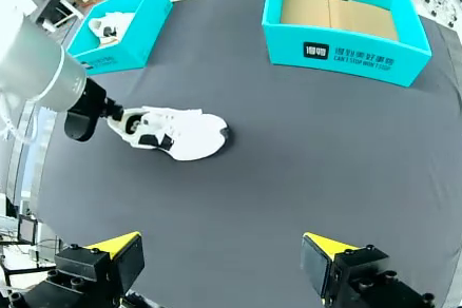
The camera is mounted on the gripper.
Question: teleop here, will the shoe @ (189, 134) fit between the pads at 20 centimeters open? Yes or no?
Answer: yes

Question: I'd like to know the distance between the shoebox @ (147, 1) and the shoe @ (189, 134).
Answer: 49.5 centimeters

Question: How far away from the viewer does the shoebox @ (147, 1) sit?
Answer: 55.9 centimeters

